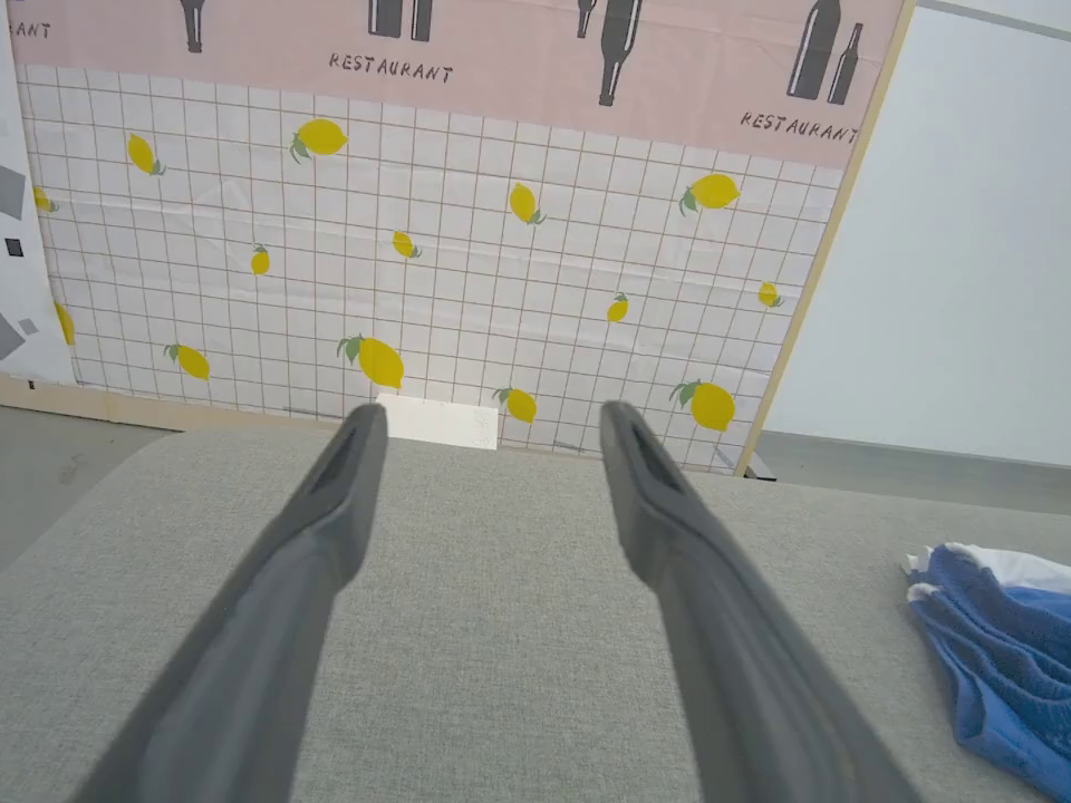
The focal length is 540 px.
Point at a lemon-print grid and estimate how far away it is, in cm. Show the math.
Pixel: (488, 308)
Endpoints: (41, 222), (790, 318)
Apparent size = √((790 − 41)² + (318 − 222)²) = 755 px
Actual size ≈ 122.7 cm
Depth = focal length × actual size / apparent size = 540 × 122.7 / 755 = 87.8 cm
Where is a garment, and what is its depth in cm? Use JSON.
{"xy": [1063, 659], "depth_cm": 25.5}
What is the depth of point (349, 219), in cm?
83.9
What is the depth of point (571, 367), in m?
0.927
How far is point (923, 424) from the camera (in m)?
1.131
